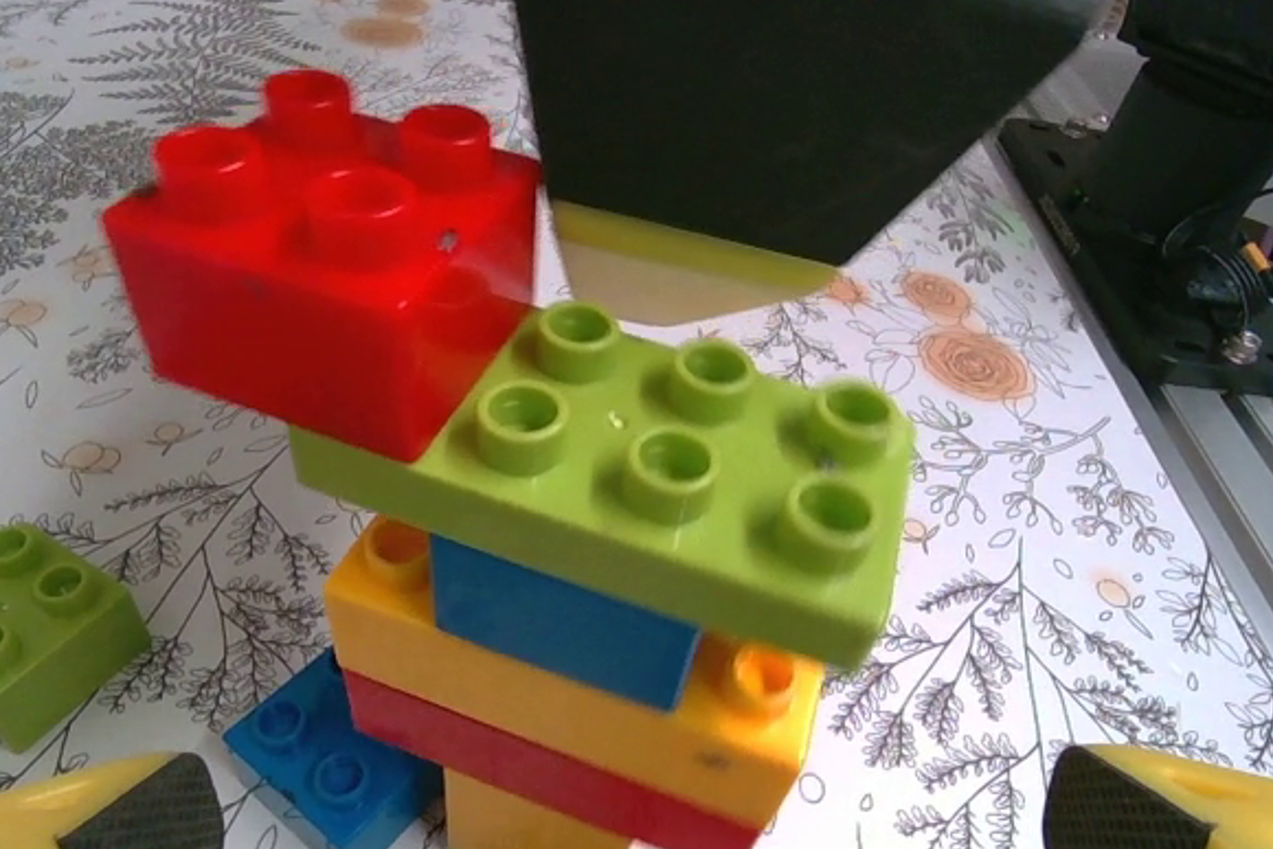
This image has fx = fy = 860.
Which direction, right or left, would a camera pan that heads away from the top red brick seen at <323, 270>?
right
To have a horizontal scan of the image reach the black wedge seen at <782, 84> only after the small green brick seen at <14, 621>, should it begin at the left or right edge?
left
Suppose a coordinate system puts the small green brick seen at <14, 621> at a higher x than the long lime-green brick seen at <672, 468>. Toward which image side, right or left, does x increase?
left
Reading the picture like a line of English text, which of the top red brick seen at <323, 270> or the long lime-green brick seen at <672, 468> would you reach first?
the top red brick
